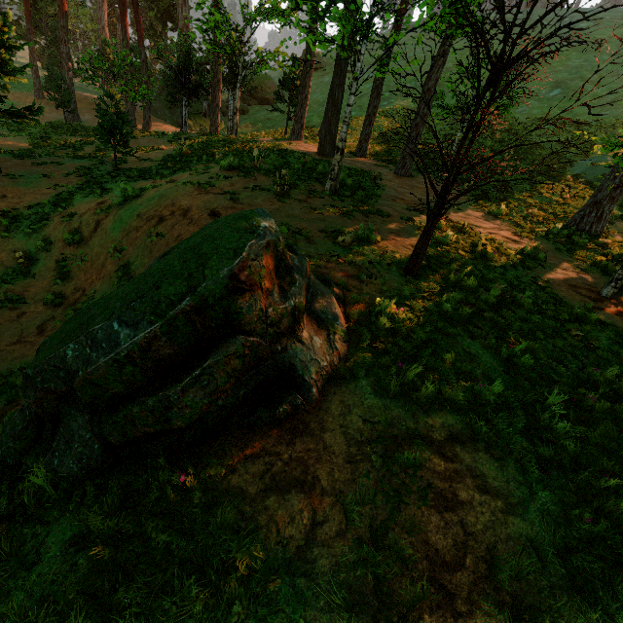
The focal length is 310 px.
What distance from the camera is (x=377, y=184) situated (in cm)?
1283

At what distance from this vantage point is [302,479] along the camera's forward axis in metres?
3.20

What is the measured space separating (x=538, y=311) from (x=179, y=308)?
682 cm

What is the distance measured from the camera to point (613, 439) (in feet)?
13.3

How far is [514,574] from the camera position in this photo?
2.69 meters

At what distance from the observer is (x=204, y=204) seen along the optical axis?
876 centimetres

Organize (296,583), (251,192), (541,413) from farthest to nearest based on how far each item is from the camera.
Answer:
(251,192) → (541,413) → (296,583)

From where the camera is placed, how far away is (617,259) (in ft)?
30.1

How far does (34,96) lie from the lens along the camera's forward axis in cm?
3219

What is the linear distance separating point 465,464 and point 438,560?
1060 mm

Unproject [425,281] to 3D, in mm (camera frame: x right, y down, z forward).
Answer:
(2463, -639, 6707)

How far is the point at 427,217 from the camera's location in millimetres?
6066

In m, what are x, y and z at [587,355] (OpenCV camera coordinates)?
(4.79, 0.77, 5.41)

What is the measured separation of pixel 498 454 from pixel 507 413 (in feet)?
2.41

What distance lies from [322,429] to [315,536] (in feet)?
3.43

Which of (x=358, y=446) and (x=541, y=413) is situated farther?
(x=541, y=413)

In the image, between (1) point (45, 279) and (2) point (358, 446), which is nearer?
(2) point (358, 446)

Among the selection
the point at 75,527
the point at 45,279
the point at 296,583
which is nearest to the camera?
the point at 296,583

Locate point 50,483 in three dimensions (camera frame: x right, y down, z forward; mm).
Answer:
(-2955, 1942, 3521)

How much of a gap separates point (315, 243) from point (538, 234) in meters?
9.23

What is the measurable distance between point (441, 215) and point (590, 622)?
5.74 meters

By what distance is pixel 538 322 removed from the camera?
5.99 metres

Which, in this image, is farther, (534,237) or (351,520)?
(534,237)
